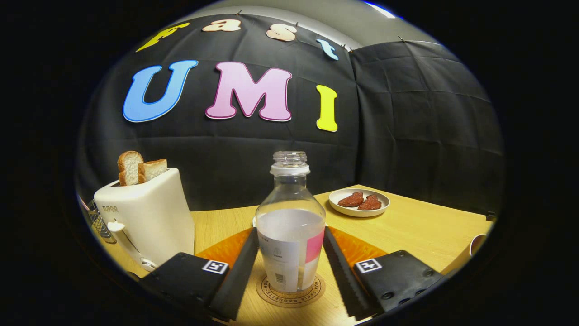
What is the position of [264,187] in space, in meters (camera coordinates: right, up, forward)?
(-0.115, -0.081, 0.565)

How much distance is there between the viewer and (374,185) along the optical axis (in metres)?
0.950

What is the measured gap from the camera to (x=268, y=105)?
53.1 centimetres

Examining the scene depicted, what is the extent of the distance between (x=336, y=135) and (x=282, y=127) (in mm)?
371

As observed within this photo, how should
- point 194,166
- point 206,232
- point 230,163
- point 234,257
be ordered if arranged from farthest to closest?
point 230,163 > point 194,166 > point 206,232 > point 234,257

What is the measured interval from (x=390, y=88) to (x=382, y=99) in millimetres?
137

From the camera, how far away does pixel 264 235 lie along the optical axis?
11.1 centimetres

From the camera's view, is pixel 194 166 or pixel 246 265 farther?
pixel 194 166

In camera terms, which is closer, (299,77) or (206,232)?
(206,232)

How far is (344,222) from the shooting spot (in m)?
0.346

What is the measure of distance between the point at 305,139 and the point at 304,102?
20.9 centimetres

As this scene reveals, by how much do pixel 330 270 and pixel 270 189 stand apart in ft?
1.432

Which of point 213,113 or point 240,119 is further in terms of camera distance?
point 240,119

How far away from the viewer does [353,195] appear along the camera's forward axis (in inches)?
19.41

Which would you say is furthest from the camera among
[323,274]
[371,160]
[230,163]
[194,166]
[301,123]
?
[371,160]

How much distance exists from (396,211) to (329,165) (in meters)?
0.477

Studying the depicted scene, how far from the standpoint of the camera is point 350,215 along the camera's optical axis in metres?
0.376

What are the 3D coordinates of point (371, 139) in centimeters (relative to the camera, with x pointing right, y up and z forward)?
(55.8, 24.5, 94.4)

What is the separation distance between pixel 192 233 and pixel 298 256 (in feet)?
0.843

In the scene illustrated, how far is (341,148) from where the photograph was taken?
851mm

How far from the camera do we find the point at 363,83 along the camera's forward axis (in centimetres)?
89.9

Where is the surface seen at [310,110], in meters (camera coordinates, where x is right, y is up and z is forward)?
(0.078, 0.323, 0.664)

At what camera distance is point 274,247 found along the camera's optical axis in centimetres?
10.7
